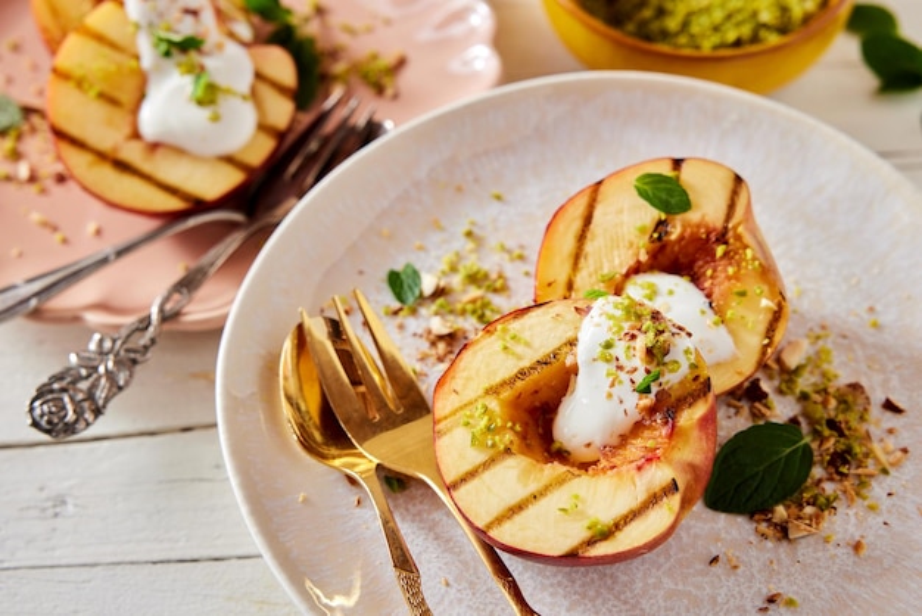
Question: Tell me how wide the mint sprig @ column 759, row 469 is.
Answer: 21 millimeters.

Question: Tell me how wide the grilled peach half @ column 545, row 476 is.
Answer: 68 millimeters.

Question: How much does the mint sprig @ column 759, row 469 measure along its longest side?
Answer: 32 millimeters.

